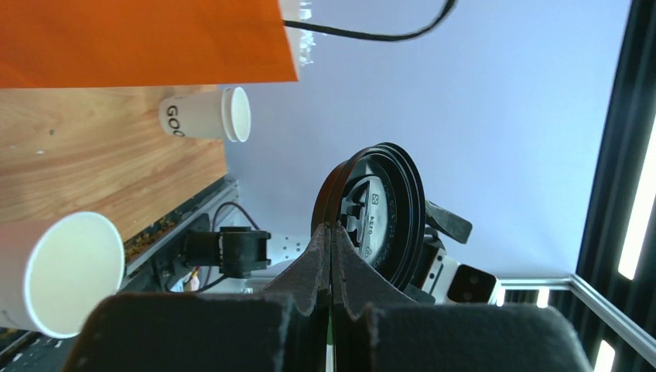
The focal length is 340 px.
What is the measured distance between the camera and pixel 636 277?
2001mm

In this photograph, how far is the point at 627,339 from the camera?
72.8cm

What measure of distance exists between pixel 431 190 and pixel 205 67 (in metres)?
0.733

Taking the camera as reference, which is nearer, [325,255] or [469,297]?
[325,255]

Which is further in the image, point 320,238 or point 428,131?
point 428,131

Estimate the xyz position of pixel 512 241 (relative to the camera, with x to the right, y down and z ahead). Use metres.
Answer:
(0.489, 0.143, 0.912)

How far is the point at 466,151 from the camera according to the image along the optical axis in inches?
33.34

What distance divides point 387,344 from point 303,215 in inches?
35.03

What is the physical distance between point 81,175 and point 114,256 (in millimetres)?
158

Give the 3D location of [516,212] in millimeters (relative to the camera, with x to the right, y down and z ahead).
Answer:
(486, 63, 888)

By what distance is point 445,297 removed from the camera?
1.167ft

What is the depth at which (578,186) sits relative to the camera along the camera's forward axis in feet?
2.815

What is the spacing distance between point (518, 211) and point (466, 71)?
0.392 m

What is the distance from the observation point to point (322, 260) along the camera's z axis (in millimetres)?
98

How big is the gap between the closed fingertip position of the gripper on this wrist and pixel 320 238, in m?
0.031

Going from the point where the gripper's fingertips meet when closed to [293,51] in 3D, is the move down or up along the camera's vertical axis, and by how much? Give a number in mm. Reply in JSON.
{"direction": "up", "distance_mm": 112}

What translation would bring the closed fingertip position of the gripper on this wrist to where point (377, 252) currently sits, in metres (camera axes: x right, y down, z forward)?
(0.027, 0.019, 0.046)

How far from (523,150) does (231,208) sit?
0.753 meters

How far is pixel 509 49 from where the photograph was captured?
0.773 metres

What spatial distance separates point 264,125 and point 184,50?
0.632 metres

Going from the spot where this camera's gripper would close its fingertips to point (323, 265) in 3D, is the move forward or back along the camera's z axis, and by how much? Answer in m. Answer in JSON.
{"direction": "back", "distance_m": 0.055}

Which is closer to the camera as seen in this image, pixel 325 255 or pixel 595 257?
pixel 325 255

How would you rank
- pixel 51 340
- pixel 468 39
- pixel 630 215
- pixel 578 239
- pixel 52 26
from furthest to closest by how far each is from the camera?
pixel 630 215, pixel 578 239, pixel 468 39, pixel 51 340, pixel 52 26

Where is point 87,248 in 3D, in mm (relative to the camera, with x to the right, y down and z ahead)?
(-205, 49, 275)

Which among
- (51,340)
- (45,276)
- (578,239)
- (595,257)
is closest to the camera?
(45,276)

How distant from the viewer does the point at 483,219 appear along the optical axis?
898 mm

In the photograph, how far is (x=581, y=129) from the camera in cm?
81.6
